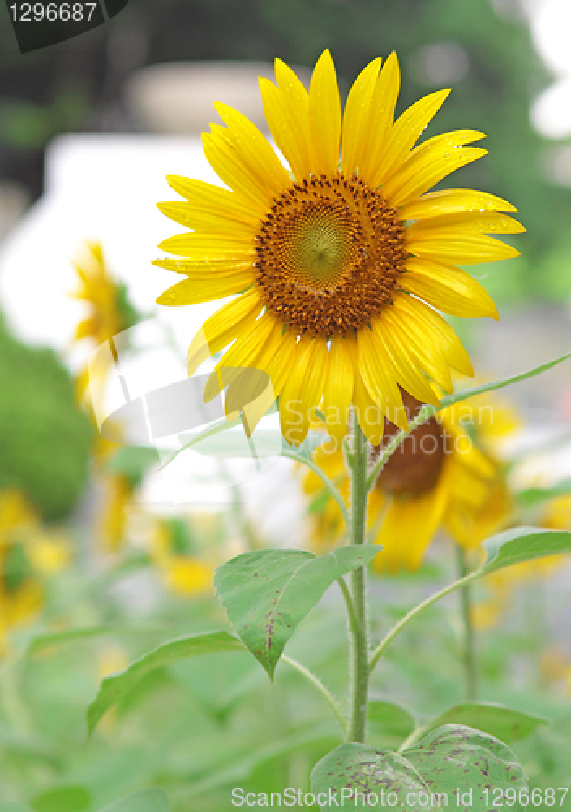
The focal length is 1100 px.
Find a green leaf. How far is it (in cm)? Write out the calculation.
Pixel: (279, 591)
Edges: (231, 622), (375, 544)
Size in pixels = sqrt((375 - 231)**2 + (622 - 544)**2) = 164 px
Physical size ~ 7.3 cm
Distance from the camera = focal length * physical size / size in pixels = 1100 * 7.3 / 164 = 49.0 cm
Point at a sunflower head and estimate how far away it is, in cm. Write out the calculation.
Pixel: (334, 249)
Edges: (328, 54), (331, 434)
Size in pixels = sqrt((331 - 328)**2 + (434 - 54)**2) = 380 px
Physical size ~ 19.0 cm
Distance from the camera = focal length * physical size / size in pixels = 1100 * 19.0 / 380 = 55.0 cm
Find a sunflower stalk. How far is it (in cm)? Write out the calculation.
Pixel: (357, 591)
Edges: (357, 419), (357, 741)
Size in pixels = 741 - 419 = 322 px
Physical size ~ 16.2 cm
Distance from the camera = focal length * physical size / size in pixels = 1100 * 16.2 / 322 = 55.3 cm
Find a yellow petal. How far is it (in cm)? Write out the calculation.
Pixel: (380, 117)
Edges: (367, 181), (393, 51)
Size in pixels = sqrt((393 - 367)**2 + (181 - 51)**2) = 133 px
Physical size ~ 6.4 cm
Distance from the camera = focal length * physical size / size in pixels = 1100 * 6.4 / 133 = 52.9 cm
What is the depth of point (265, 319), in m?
0.568
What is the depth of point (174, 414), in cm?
59.4
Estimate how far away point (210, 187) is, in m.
0.551
